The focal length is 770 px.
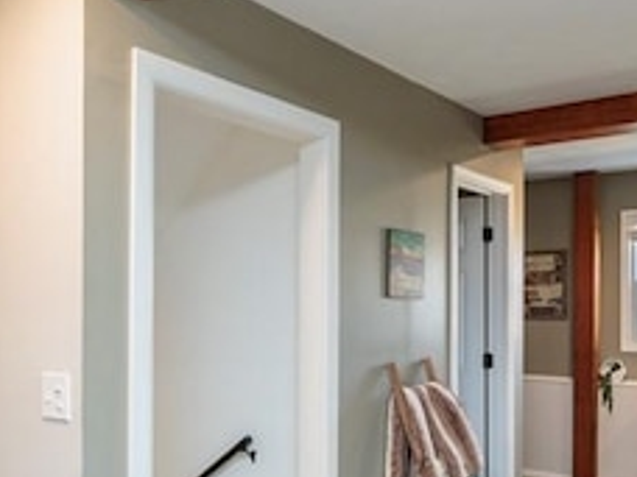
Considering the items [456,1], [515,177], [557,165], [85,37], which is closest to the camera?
[85,37]

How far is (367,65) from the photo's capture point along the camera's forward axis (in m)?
3.33

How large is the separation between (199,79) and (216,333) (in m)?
1.32

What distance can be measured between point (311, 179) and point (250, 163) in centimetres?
40

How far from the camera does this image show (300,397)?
2.99m

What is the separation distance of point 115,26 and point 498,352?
120 inches

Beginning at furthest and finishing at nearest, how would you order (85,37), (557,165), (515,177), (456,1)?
(557,165) → (515,177) → (456,1) → (85,37)

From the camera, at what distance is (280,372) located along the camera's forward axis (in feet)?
10.5

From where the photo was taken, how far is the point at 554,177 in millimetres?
6012

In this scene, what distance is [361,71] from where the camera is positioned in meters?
3.30

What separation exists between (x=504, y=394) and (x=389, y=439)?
1.50 meters

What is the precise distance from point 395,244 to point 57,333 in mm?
1600

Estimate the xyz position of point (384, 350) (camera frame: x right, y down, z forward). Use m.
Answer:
(0.30, 0.49, 3.30)

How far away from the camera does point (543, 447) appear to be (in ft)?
19.3

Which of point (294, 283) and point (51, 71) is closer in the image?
point (51, 71)

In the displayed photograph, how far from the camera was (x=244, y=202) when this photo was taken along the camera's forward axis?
3341 millimetres

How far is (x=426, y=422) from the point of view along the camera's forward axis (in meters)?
3.19

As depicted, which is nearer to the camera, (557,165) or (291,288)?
(291,288)

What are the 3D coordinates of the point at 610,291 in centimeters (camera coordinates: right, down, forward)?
(226, 42, 575)

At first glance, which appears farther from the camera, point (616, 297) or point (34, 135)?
point (616, 297)

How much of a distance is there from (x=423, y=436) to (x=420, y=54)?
1588 millimetres

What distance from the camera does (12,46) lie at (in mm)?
2443

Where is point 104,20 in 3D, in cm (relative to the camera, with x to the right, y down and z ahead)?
(-58, -59, 227)
